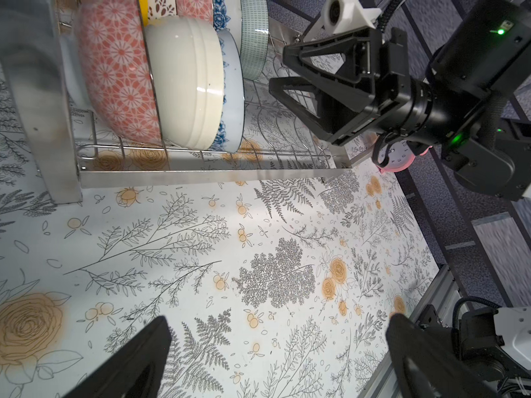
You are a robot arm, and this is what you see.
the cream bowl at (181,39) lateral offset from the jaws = left: 7.4 centimetres
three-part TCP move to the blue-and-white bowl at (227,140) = left: 4.9 centimetres, up: 3.5 centimetres, forward: 16.5 centimetres
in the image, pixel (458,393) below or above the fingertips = below
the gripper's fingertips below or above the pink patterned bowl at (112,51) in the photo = below
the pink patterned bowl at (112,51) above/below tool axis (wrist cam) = up: 10.2 centimetres
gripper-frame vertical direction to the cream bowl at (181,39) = up
